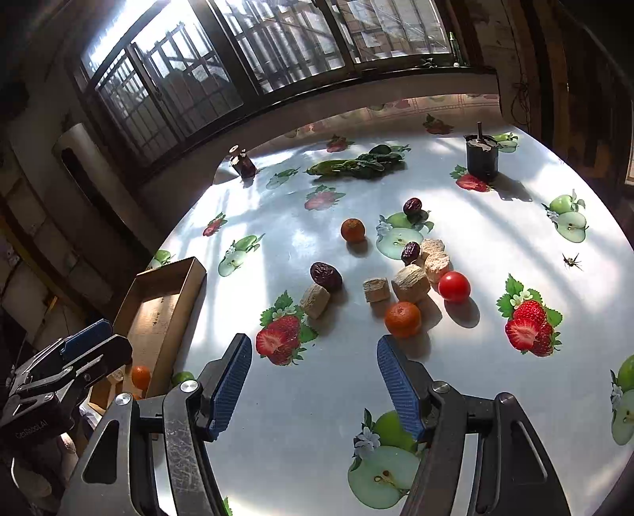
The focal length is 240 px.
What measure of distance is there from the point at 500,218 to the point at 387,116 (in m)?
0.43

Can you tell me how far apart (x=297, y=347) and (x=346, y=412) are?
8.7 centimetres

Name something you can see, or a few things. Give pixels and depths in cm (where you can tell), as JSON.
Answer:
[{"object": "red tomato", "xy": [454, 287], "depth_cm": 19.7}, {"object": "small insect", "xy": [571, 261]}, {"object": "black cup", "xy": [482, 157], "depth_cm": 27.9}, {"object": "small dark bottle", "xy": [244, 163], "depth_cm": 65.1}, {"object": "orange", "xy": [140, 376], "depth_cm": 25.7}]

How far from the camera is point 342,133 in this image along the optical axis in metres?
0.58

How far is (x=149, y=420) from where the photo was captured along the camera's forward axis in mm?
58

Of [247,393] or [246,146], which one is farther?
[246,146]

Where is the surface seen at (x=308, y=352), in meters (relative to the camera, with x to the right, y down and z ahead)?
(-0.005, 0.079, 0.237)

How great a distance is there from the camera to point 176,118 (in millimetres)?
1296

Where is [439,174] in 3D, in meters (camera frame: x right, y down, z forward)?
(0.214, -0.168, 0.349)

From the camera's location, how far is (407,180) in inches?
14.47

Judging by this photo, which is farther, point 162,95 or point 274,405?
point 162,95

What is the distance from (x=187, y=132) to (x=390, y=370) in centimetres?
198.0

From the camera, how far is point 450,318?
0.663 feet

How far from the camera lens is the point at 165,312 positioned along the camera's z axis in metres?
0.37

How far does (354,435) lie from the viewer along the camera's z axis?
0.551ft

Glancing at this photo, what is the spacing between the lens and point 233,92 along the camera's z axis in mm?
1191

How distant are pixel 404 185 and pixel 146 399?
0.41 m

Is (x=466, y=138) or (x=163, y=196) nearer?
(x=466, y=138)
